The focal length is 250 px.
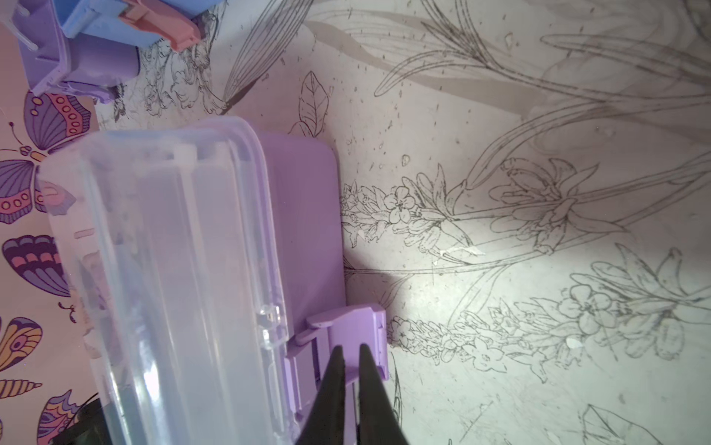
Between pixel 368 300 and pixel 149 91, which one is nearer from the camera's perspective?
pixel 368 300

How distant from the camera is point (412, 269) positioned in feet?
0.536

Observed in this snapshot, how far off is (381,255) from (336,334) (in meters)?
0.057

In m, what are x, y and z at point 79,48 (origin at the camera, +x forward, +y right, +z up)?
(0.285, -0.309, 0.180)

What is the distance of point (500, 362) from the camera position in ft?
0.470

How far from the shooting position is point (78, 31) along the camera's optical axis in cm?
25.5

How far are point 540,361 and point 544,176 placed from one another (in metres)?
0.090

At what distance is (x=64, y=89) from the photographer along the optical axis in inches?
14.27

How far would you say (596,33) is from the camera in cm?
10.0

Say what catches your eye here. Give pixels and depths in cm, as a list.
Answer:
- lilac latch (346, 331): 15.0 cm

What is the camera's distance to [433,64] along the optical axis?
0.134 meters

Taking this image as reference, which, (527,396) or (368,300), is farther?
(368,300)

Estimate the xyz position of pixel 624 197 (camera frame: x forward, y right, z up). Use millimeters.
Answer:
(103, 114, 8)

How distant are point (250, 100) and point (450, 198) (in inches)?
7.36

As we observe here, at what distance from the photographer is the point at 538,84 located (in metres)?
0.112

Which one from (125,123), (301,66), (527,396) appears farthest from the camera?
(125,123)

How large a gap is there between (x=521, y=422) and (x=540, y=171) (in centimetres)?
13.2

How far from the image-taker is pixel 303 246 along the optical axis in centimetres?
14.9
